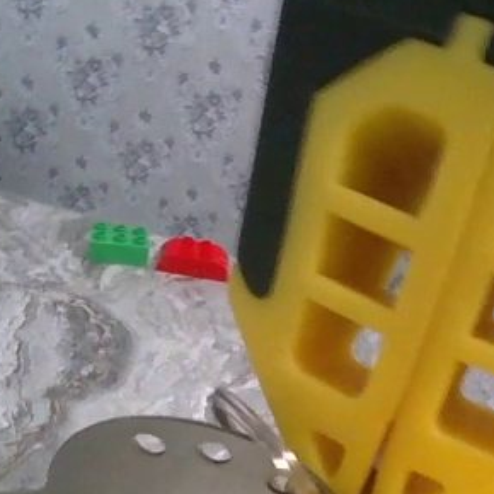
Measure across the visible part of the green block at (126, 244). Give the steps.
Actual size ≈ 4.7 cm
Edge pixels: (91, 241), (149, 247)
Size in the image = √((149 - 91)² + (247 - 241)²) = 58 px
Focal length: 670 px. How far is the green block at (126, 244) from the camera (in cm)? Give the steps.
Depth = focal length · actual size / size in the image = 670 · 4.7 / 58 = 54.3 cm
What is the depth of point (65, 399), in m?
0.42
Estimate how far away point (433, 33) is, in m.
0.07
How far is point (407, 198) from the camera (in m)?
0.08
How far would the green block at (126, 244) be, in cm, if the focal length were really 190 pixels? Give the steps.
Depth = focal length · actual size / size in the image = 190 · 4.7 / 58 = 15.4 cm
